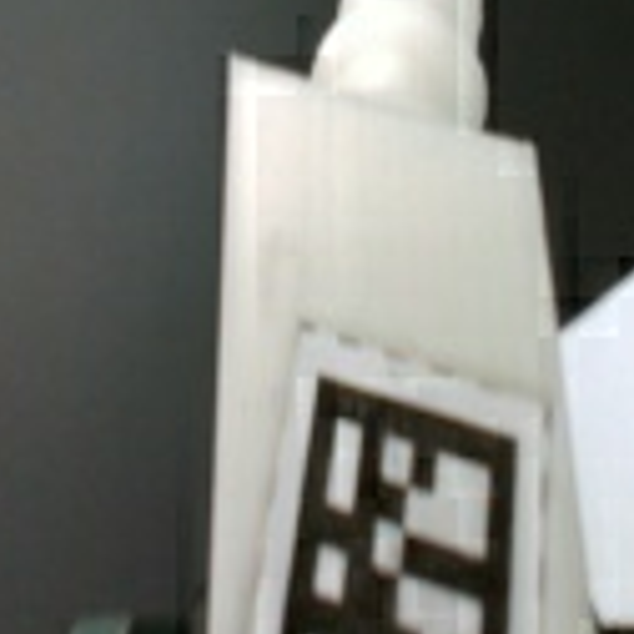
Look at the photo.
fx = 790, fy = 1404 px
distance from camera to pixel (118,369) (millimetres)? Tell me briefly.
224 millimetres or so.
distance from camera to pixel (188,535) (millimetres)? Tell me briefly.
204 millimetres or so.
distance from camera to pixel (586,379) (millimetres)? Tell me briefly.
207 millimetres or so.
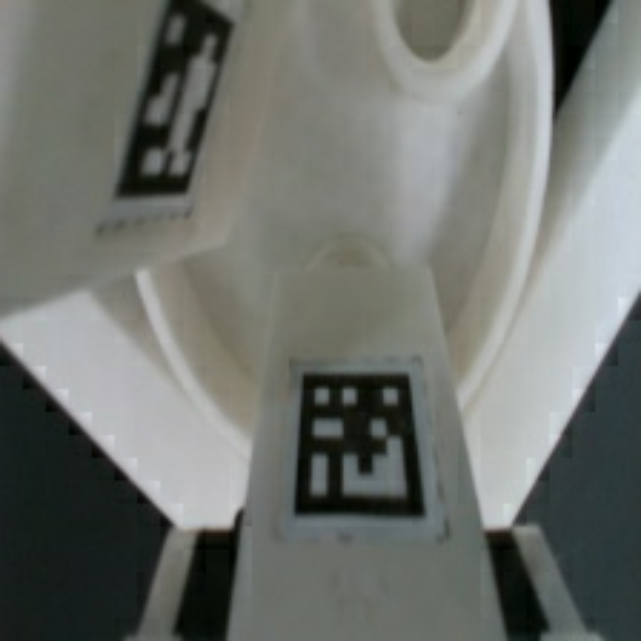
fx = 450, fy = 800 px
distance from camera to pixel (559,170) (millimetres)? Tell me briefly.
114 millimetres or so.
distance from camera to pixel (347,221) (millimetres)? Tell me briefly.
129 millimetres or so.
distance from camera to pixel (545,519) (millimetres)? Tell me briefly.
152 millimetres or so.
